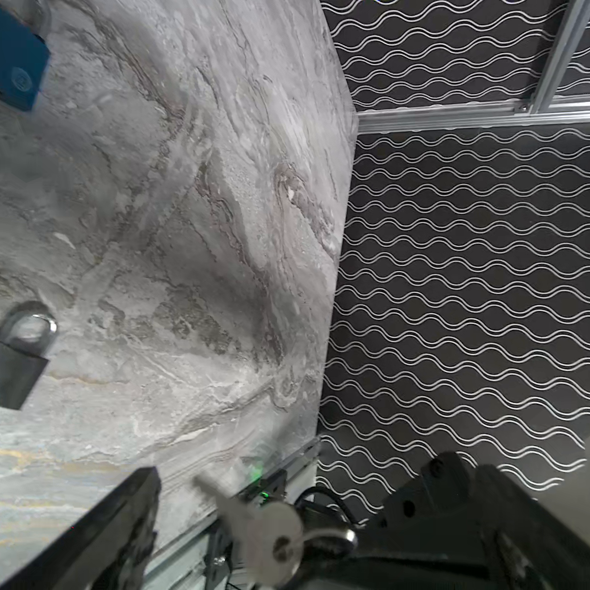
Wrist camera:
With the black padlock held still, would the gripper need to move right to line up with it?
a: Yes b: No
b: No
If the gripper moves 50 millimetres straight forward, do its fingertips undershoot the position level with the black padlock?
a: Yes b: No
a: Yes
